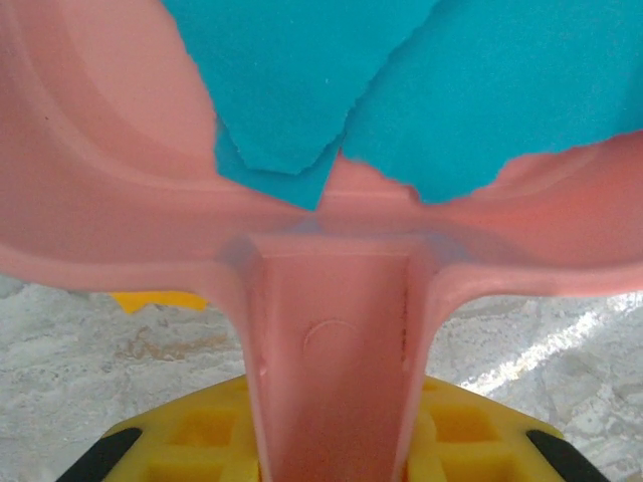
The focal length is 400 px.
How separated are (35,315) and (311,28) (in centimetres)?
25.9

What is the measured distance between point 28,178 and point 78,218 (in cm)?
1.2

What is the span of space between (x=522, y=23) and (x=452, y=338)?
15.9cm

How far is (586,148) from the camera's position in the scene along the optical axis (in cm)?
7.7

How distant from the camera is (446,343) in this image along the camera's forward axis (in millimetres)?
201

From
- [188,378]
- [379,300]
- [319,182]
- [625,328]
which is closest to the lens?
[379,300]

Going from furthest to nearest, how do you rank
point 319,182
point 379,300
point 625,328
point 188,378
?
1. point 188,378
2. point 625,328
3. point 319,182
4. point 379,300

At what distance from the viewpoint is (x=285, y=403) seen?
0.198ft

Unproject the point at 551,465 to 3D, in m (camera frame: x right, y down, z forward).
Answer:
(0.033, 0.033, 0.057)

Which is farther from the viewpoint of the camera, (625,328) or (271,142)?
(625,328)

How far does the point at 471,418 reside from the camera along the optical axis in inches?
2.81

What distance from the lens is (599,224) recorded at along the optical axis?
65 mm

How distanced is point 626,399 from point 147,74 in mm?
239

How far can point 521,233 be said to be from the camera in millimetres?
68

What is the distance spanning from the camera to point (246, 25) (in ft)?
0.237

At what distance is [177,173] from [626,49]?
0.292ft

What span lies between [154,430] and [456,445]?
0.050 metres

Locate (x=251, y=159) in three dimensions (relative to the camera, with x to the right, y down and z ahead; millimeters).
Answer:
(-15, -16, 77)

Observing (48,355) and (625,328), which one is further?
(48,355)

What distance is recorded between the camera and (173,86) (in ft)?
0.263

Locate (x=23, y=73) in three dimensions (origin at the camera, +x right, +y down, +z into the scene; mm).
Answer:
(-57, -31, 73)

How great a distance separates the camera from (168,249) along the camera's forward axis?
6.0 centimetres
